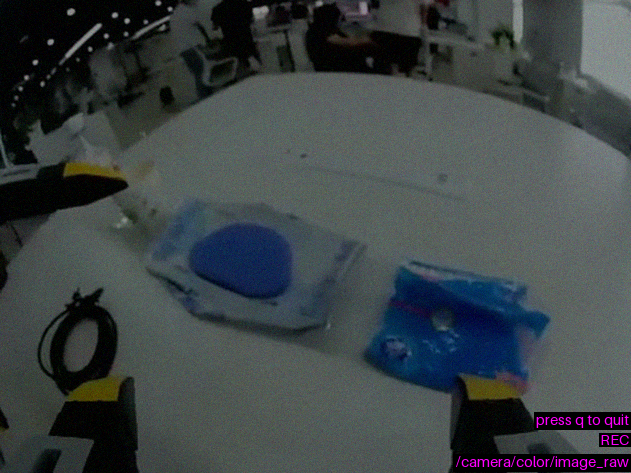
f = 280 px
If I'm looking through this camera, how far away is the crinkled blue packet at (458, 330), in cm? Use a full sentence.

Measured from the camera, the crinkled blue packet at (458, 330) is 17.6 cm away.

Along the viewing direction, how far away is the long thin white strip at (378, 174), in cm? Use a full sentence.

The long thin white strip at (378, 174) appears at a camera distance of 35.1 cm.

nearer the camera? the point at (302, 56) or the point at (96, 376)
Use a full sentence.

Depth-wise, of the point at (302, 56) and the point at (96, 376), the nearer is the point at (96, 376).

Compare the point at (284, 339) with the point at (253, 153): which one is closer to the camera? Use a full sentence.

Out of the point at (284, 339) and the point at (253, 153), closest to the camera is the point at (284, 339).

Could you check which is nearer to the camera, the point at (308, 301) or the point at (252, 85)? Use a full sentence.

Of the point at (308, 301) and the point at (252, 85), the one in front from the camera's view is the point at (308, 301).

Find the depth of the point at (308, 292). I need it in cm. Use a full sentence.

The point at (308, 292) lies at roughly 22.0 cm from the camera.

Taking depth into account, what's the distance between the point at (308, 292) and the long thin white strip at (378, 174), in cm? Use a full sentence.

The long thin white strip at (378, 174) lies at a distance from the point at (308, 292) of about 20.1 cm.

